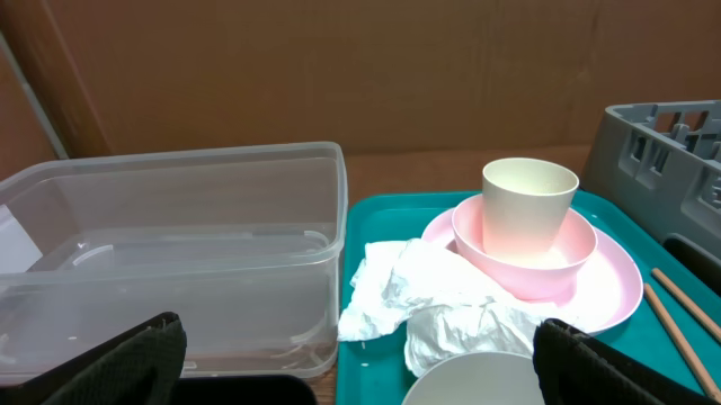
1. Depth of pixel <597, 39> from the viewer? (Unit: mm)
524
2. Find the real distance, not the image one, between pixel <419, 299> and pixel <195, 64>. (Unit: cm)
49.6
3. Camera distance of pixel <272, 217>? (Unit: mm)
420
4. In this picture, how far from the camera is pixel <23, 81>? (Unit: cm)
55.0
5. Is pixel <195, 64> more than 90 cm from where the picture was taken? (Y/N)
N.
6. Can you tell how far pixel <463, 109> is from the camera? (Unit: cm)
57.9
